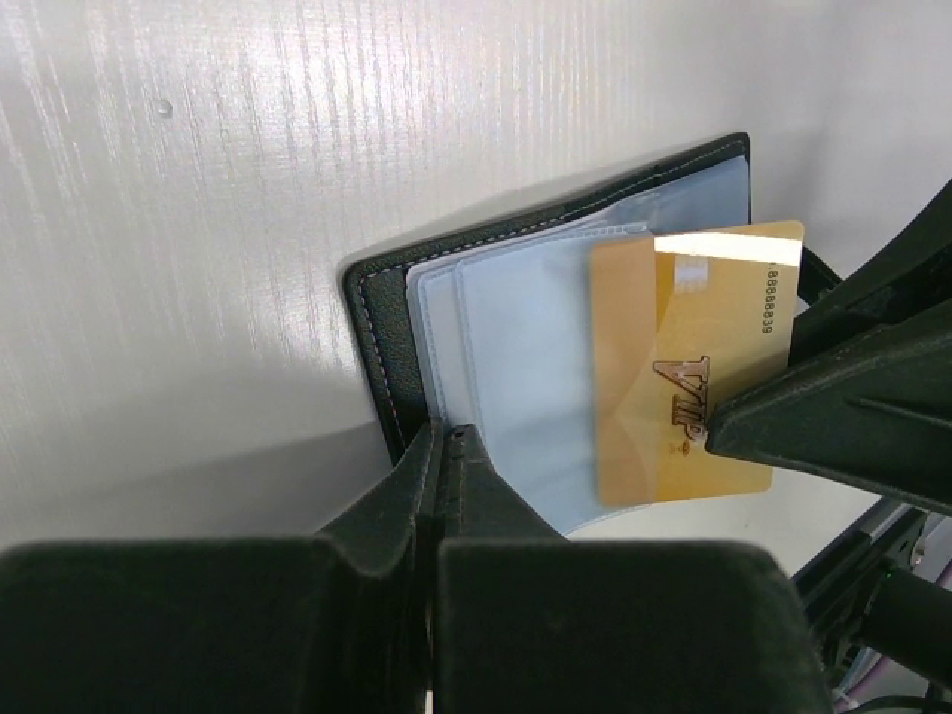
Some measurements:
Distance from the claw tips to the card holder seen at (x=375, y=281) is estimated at 4.5 centimeters.
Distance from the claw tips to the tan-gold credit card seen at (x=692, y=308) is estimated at 7.0 centimeters.
